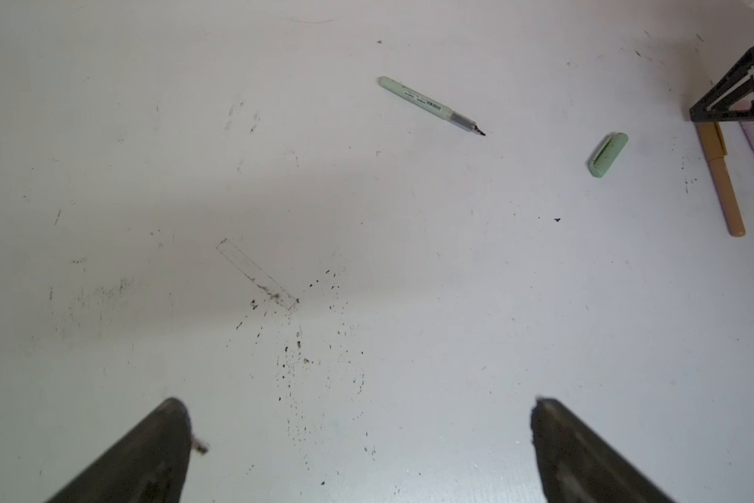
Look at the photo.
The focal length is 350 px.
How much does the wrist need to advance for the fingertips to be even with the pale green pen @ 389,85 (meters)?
Looks like 0.327 meters.

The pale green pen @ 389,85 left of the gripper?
no

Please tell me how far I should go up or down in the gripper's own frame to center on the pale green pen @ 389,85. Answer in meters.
It's 0.041 meters up in the gripper's frame.

